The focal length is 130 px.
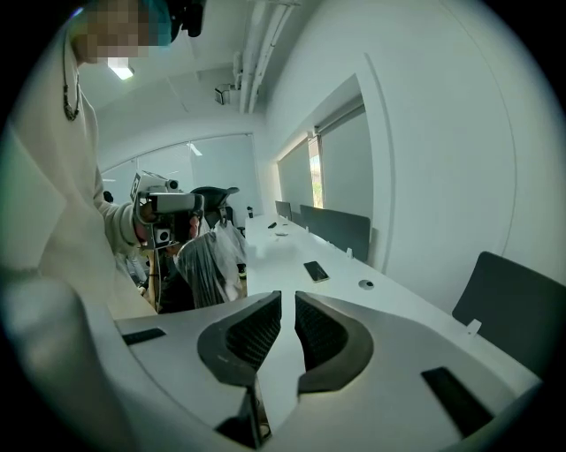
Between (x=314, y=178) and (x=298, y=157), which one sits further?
(x=298, y=157)

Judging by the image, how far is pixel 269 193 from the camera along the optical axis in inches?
99.57

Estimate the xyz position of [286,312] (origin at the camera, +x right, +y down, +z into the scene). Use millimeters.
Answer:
(7, 310, 437)

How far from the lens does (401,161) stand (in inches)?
16.27

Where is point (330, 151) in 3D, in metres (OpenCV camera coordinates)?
(0.407, -0.692, 1.073)

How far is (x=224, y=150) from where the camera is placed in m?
2.095

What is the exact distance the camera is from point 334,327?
6.4cm

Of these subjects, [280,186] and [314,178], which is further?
[280,186]

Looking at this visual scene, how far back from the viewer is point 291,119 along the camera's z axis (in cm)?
121.5

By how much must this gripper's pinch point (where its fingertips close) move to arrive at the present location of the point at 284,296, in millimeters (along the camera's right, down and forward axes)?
(4, 232, 413)

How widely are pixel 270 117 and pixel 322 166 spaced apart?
5.036ft

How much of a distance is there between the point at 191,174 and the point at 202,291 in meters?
2.286

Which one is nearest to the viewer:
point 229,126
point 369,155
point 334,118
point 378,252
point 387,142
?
point 387,142

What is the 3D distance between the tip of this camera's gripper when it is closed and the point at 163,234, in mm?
259

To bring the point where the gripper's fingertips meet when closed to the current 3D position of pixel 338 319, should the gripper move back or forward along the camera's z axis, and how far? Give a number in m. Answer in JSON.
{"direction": "back", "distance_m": 0.042}

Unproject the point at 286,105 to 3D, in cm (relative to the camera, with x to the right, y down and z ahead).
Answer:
(2.1, -142.3, 122.4)

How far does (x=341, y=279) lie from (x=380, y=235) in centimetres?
28.9

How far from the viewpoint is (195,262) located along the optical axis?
55.4cm

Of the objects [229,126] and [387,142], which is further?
[229,126]

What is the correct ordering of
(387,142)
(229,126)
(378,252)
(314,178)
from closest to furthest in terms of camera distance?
(387,142) < (378,252) < (314,178) < (229,126)

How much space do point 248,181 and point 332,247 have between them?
2.056 meters

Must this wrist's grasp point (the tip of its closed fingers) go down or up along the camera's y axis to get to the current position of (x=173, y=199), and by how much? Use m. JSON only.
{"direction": "up", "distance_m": 0.095}

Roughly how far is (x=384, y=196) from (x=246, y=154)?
2.404m

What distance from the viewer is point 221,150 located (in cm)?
208.0

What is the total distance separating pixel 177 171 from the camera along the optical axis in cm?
190.8

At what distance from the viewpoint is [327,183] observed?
1.222 metres

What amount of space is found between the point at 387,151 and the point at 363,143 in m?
0.397
